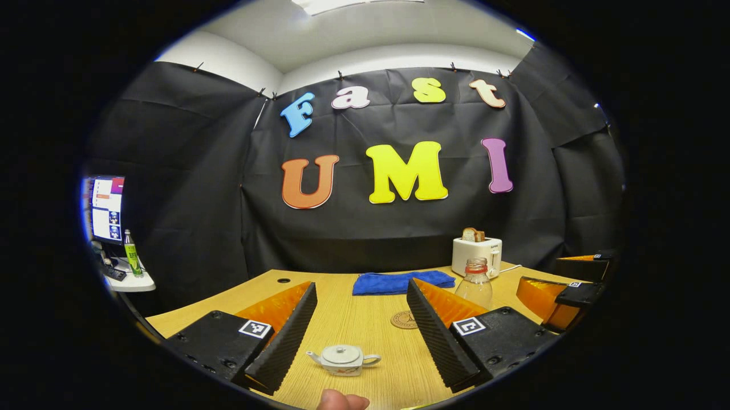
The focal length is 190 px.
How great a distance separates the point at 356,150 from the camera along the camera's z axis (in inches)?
30.73

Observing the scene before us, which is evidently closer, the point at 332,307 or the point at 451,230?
the point at 332,307

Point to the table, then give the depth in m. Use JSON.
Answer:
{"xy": [365, 319], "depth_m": 0.353}

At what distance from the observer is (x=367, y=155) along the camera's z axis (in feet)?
2.507

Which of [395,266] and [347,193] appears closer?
[395,266]

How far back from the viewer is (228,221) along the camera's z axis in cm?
69.3

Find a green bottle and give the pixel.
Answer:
(133,253)

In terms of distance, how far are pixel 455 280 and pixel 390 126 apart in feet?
2.545

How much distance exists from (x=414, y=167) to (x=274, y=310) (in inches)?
28.64

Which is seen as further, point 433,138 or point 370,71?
point 370,71

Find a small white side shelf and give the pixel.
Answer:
[133,282]

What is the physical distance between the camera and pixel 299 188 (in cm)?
78.8

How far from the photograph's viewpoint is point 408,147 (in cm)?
72.5

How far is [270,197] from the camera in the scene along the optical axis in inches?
31.08

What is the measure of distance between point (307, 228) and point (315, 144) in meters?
0.471

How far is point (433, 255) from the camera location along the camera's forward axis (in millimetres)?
675

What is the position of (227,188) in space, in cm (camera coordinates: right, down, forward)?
(-68.4, -10.8, 71.1)

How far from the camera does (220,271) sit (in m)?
0.587

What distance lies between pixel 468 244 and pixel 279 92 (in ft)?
5.241

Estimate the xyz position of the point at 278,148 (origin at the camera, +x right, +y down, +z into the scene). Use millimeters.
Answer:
(-467, -361, 860)
